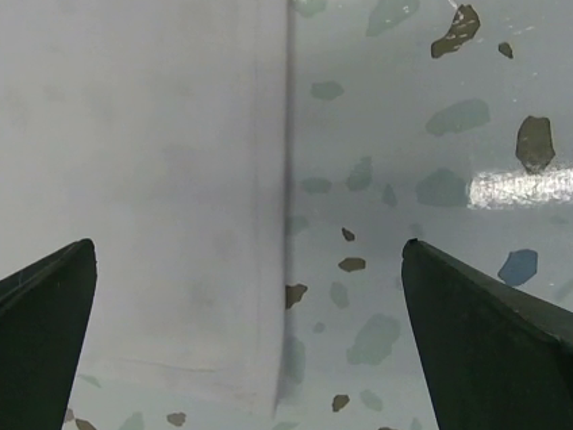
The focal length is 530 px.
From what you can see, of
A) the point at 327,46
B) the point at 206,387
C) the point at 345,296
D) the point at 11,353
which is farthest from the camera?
the point at 206,387

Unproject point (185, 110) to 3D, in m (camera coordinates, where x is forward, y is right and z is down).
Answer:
(0.204, -0.039, -0.041)

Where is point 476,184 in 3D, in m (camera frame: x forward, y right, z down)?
(0.194, 0.068, -0.011)

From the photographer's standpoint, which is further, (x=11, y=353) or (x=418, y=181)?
(x=418, y=181)

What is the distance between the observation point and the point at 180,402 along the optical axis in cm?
24.9

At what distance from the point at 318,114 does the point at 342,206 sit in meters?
0.036

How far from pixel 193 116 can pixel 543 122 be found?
125 mm

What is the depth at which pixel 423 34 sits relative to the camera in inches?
7.12

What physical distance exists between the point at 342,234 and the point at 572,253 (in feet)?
0.268

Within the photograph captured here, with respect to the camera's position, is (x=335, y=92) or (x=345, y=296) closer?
(x=335, y=92)

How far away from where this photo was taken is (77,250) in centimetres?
13.3

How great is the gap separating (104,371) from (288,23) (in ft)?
0.589

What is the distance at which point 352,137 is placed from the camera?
0.196m

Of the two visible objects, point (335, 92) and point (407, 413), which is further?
point (407, 413)

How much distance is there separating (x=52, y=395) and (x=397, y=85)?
5.67 inches

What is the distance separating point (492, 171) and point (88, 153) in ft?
0.518

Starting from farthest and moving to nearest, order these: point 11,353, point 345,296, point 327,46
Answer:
point 345,296
point 327,46
point 11,353

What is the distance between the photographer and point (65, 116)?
214mm

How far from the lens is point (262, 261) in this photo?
0.218 metres

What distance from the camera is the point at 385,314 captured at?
21.6 centimetres

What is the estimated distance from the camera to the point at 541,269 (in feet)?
0.655

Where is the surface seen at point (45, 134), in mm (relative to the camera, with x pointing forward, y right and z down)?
(218, -102, -34)

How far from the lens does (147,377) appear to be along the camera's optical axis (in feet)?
0.815
